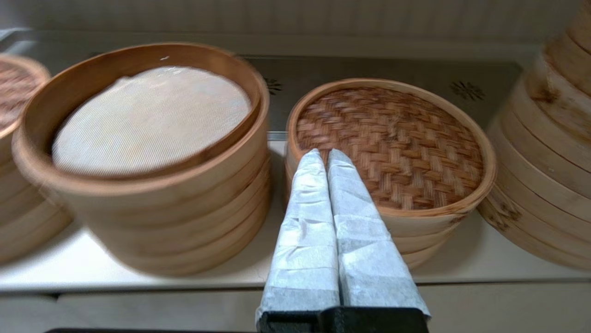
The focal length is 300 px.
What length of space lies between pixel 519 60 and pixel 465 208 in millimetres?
645

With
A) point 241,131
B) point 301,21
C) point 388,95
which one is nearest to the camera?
point 241,131

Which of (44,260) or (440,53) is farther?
(440,53)

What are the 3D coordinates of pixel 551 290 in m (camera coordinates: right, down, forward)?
(0.371, 0.179, 0.434)

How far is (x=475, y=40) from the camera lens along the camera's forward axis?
2.382 ft

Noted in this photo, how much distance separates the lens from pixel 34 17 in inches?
27.59

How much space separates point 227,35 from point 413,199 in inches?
23.49

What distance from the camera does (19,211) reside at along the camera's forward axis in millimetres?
376

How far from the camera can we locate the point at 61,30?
0.719 m

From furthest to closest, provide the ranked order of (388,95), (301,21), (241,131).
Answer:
(301,21)
(388,95)
(241,131)

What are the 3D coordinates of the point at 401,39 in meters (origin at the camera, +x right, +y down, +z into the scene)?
(0.253, -0.309, 0.719)

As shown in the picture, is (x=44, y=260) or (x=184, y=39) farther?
(x=184, y=39)

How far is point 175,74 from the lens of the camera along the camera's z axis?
1.360ft

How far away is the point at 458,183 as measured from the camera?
0.356 meters

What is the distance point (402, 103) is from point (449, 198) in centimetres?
16.3

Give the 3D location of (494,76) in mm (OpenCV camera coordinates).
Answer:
(482, -224, 725)

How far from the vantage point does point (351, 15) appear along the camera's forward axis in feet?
2.223

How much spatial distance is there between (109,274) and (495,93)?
82.7 centimetres

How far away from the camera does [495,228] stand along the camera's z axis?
479 millimetres

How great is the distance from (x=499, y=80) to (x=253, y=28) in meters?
0.605

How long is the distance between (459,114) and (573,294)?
315mm

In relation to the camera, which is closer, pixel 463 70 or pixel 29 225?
pixel 29 225

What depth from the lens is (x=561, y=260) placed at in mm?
434
